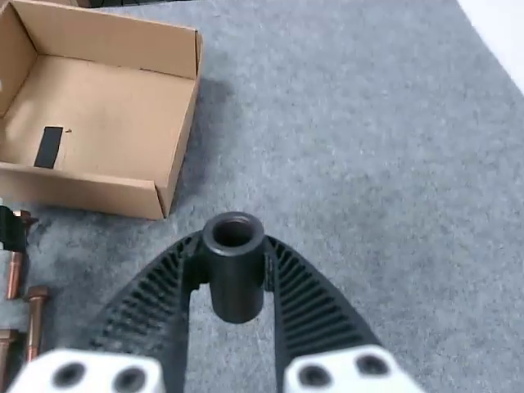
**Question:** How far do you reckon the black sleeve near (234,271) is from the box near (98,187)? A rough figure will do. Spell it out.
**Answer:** Two hundred seventeen millimetres

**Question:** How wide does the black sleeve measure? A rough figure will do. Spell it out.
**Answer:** Nineteen millimetres

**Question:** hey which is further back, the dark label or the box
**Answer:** The dark label

